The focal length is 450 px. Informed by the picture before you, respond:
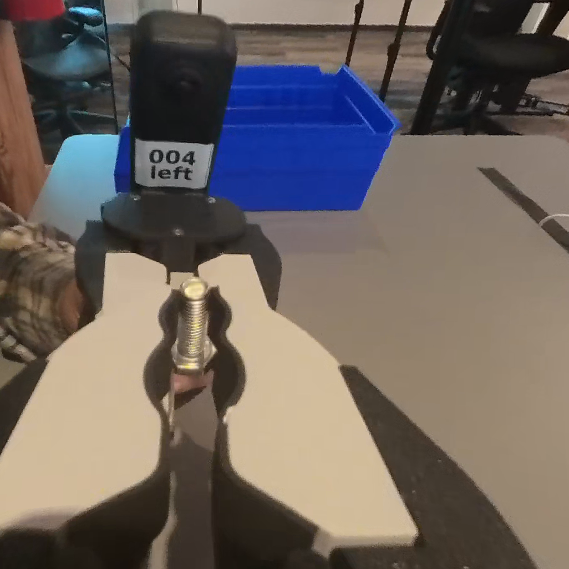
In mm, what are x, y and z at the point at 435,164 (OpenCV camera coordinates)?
(195, -159, 691)

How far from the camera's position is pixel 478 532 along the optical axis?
68mm

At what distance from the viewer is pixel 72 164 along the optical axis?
576 mm

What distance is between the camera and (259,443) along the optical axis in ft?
0.246

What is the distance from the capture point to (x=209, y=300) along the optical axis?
12.2cm

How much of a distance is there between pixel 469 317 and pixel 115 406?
1.337 ft

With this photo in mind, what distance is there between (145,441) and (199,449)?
9.25 inches

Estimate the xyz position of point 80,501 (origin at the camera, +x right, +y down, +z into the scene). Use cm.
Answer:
(-3.0, 3.2, 5.9)

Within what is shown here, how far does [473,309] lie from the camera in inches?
17.62

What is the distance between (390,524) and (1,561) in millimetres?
54

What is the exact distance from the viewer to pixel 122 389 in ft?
0.266

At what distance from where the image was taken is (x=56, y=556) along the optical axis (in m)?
0.052

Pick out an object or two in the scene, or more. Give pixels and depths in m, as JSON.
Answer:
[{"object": "bolt", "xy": [191, 323], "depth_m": 0.135}, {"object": "nut", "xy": [192, 357], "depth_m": 0.142}]

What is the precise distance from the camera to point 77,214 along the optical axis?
1.593ft
